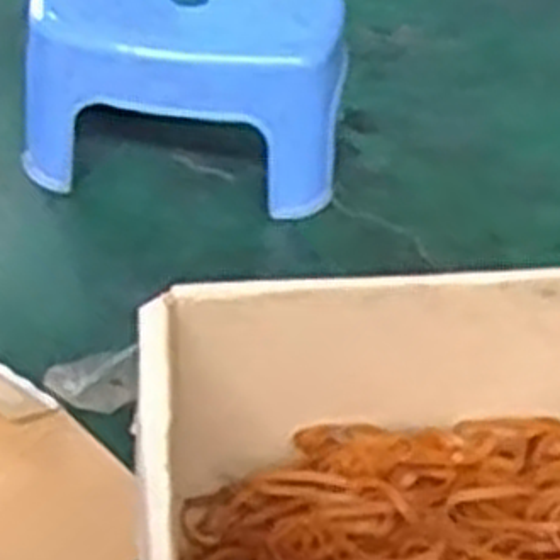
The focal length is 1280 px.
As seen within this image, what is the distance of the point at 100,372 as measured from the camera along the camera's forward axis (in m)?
0.69

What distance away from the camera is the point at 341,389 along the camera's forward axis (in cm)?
73.9

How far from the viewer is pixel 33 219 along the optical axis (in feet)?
3.36

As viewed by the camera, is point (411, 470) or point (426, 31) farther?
point (426, 31)

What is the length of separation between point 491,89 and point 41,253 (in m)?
0.44

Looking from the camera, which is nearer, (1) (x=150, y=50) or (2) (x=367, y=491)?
(2) (x=367, y=491)

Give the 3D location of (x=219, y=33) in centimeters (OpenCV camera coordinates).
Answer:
(-4.6, -18.8, 97.3)

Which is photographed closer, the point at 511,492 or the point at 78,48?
the point at 511,492

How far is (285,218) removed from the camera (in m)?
1.01

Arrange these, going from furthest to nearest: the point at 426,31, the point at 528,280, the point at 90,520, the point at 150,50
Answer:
1. the point at 426,31
2. the point at 150,50
3. the point at 90,520
4. the point at 528,280

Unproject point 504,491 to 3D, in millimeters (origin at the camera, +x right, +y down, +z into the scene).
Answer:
(123, 116, 702)

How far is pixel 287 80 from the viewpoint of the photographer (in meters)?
0.94

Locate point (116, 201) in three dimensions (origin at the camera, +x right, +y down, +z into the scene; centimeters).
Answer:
(-13.4, -6.5, 104.4)

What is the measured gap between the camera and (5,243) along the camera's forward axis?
1015mm

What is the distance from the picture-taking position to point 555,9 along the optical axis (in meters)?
1.26

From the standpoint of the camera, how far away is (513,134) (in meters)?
1.13

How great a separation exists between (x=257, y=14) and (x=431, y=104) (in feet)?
0.78

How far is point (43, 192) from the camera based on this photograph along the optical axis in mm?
1022

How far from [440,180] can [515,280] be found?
15.61 inches

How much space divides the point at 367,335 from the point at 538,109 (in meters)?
0.52

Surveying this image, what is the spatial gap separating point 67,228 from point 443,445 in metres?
0.41

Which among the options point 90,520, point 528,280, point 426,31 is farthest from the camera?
point 426,31

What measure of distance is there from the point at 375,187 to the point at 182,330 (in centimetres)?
41.7
